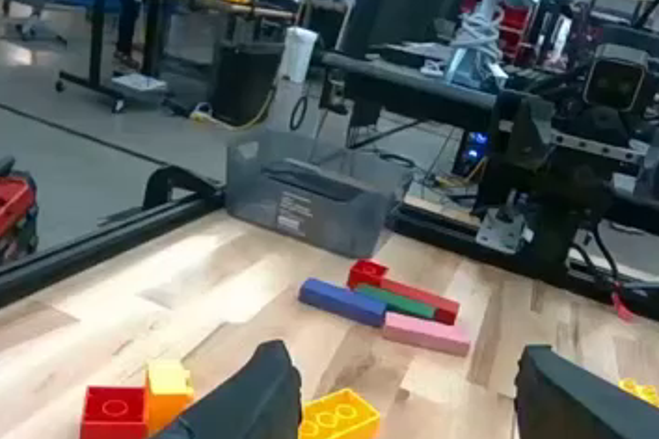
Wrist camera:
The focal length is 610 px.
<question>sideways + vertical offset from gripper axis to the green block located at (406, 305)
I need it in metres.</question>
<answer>right by 0.034 m / down by 0.164 m</answer>
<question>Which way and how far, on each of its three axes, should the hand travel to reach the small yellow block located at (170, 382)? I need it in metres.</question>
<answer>left by 0.115 m / down by 0.123 m / forward by 0.199 m</answer>
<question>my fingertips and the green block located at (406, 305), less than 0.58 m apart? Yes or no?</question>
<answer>yes</answer>
